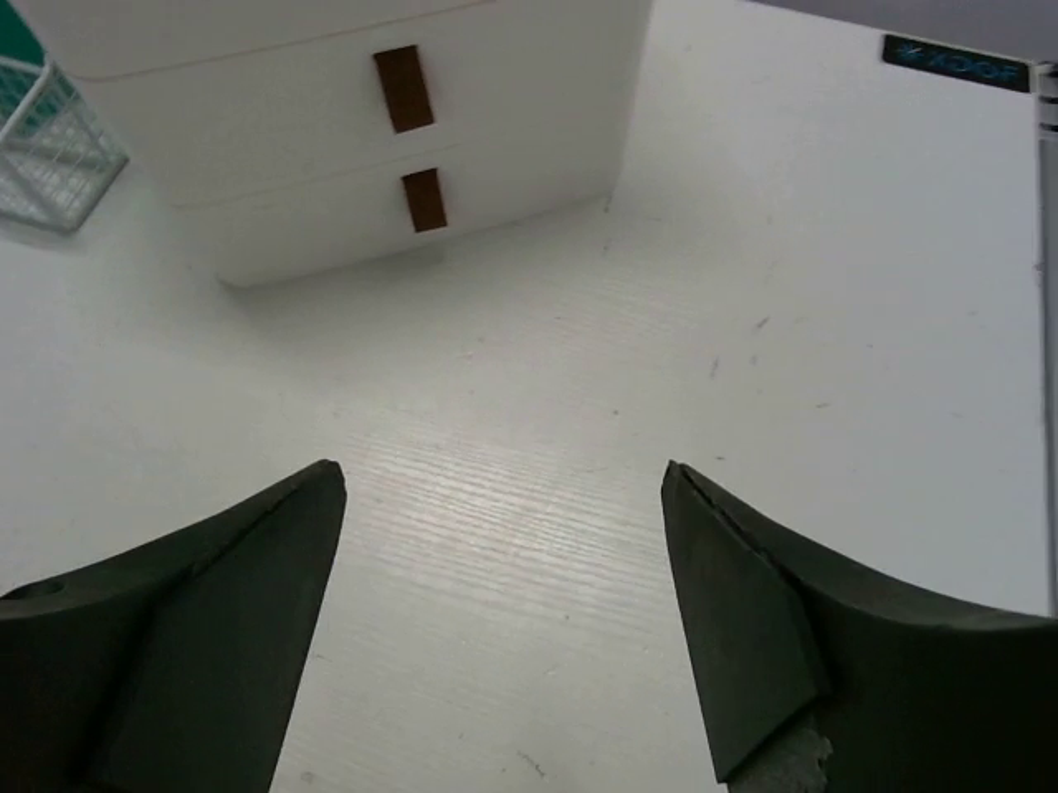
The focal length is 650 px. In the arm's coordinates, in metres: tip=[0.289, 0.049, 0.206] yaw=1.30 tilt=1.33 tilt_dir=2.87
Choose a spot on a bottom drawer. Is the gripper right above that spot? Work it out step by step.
Bottom drawer: at (336, 222)
Going straight down, the gripper lands at: (515, 605)
Gap right in the picture ≈ -0.105 m
Gap up in the picture ≈ 0.202 m
Picture right, in the arm's axes = (cos(yaw), sin(yaw)) = (cos(1.30), sin(1.30)) = (0.267, 0.964)
Picture up, in the arm's axes = (-sin(yaw), cos(yaw)) = (-0.964, 0.267)
Move = gap right · picture right + gap up · picture up = -0.105 · (0.267, 0.964) + 0.202 · (-0.964, 0.267) = (-0.223, -0.047) m
Goal = tip + move = (0.289, 0.049) + (-0.223, -0.047) = (0.066, 0.002) m
Distance to move = √((-0.223)² + (-0.047)²) = 0.228 m
Lined up (within 0.02 m)? 0.228 ≥ 0.02, so no
